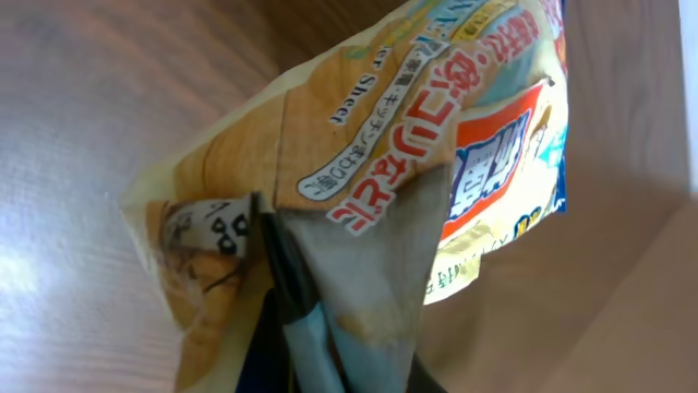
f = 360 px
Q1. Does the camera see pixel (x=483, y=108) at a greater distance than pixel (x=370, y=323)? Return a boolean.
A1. True

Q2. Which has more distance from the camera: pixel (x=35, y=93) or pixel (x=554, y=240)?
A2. The more distant is pixel (x=554, y=240).

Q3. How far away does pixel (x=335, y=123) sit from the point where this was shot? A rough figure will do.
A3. It's roughly 0.10m from the lens.

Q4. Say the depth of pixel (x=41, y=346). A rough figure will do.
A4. Its depth is about 0.18m.

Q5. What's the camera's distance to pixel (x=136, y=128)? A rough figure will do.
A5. 0.16m.

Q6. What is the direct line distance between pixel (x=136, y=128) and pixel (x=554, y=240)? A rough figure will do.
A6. Around 0.47m.

